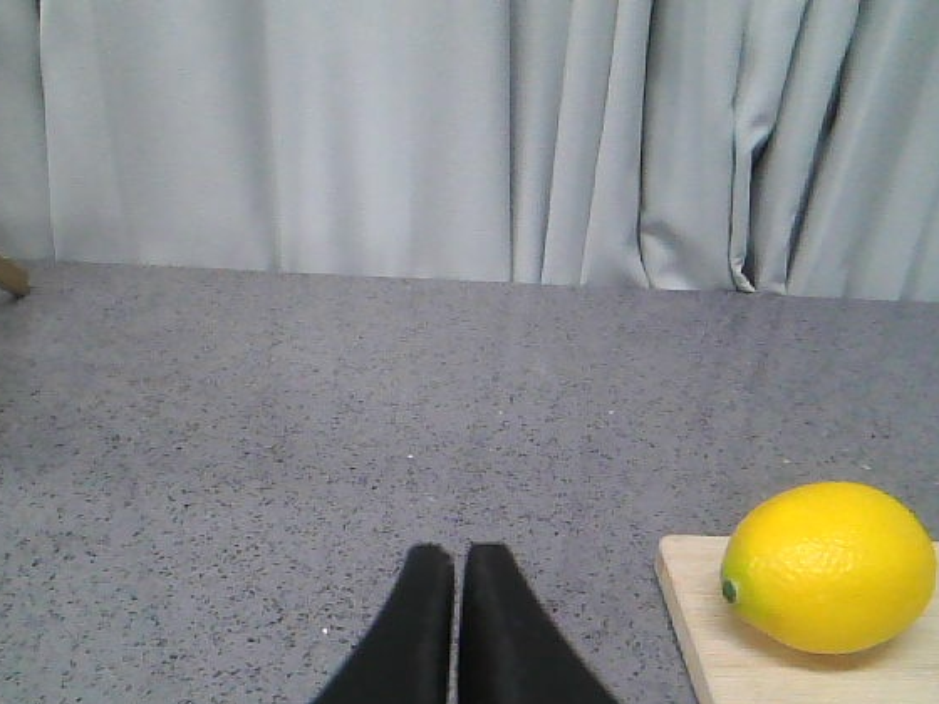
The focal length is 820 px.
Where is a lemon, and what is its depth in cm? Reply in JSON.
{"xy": [830, 565], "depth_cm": 31.4}
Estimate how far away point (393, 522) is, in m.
0.427
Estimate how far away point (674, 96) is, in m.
0.618
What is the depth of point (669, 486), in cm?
46.6
